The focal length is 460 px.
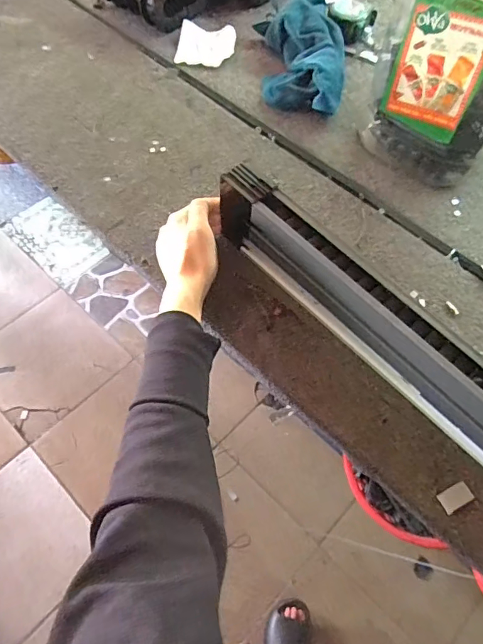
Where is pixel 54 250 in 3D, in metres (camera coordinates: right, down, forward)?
(-0.682, -0.262, 1.688)

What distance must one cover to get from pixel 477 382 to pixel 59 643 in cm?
34.3

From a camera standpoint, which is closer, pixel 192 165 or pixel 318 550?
pixel 192 165

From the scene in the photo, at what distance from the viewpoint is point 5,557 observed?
1213 millimetres

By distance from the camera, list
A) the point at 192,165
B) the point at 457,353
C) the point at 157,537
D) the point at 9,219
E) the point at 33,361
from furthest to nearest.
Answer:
the point at 9,219 → the point at 33,361 → the point at 192,165 → the point at 457,353 → the point at 157,537

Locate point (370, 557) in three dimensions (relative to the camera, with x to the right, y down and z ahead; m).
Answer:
(0.351, 0.637, 1.235)

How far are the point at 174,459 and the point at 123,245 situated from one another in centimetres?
27.8

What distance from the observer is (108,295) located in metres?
1.619

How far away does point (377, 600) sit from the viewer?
1199 mm

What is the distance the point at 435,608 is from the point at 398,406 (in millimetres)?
1040

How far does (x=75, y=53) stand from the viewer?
2.252ft

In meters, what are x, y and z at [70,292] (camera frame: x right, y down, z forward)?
(-0.594, -0.104, 1.608)

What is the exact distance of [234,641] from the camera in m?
1.136

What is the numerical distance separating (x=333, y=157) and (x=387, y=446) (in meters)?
0.372

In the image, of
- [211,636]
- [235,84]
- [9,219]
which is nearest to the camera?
[211,636]

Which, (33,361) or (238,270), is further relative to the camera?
(33,361)

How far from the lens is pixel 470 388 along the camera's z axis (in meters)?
0.367

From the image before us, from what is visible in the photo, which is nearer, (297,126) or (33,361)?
(297,126)

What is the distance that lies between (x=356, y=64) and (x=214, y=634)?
73.4 cm

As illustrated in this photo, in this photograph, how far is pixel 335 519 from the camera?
1.297m

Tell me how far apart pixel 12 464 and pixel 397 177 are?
1.277m

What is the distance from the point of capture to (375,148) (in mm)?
600

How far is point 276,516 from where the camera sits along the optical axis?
1.303m
